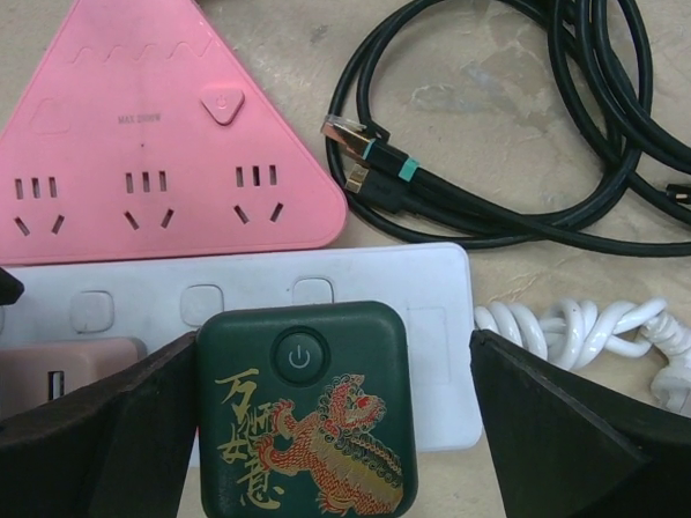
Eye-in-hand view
[request] Between the pink triangular power strip at (151, 164) and the image centre, which has the smaller pixel x-coordinate, the object or the centre?
A: the centre
B: the object
[reply] B
[request] Suppose a lens blur is added that grows stronger with distance from the camera. Which of the socket strip at (148, 301) or the dark green cube adapter at (305, 401) would be more blurred?
A: the dark green cube adapter
B: the socket strip
[reply] B
[request] Would a person facing the camera see the pink triangular power strip at (151, 164) to the right of the dark green cube adapter at (305, 401)?
A: no
B: yes
[reply] B
[request] If I tell someone standing where the camera is to look right of the plug at (12, 379) to find the dark green cube adapter at (305, 401), is that correct advice?
A: yes
B: no
[reply] A
[request] Compared with the spot now at the image centre, does the socket strip at (148, 301) slip out of the picture later or earlier when the camera turns right?
A: later
B: earlier
[reply] B
[request] A speaker who always confuses left and right asks for 'the right one' of the socket strip at (148, 301) and the plug at (12, 379) in this picture. Which do they actually want, the plug at (12, 379) or the socket strip at (148, 301)?
A: the socket strip
B: the plug
[reply] B
